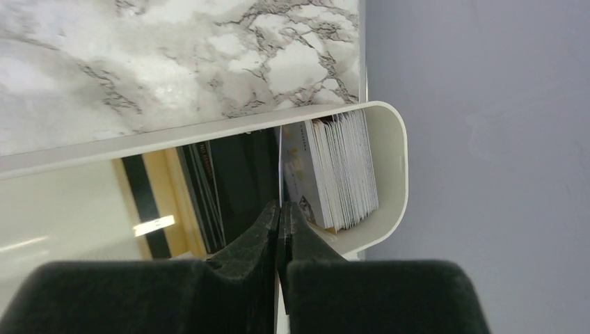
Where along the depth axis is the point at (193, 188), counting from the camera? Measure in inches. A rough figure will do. 9 inches.
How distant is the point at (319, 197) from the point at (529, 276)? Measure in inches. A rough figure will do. Looks like 7 inches.
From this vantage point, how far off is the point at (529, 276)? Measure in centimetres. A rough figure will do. The depth is 24 centimetres.
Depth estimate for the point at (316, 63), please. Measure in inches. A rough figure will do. The depth is 10 inches.
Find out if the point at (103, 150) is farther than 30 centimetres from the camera no
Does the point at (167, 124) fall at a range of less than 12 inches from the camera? yes
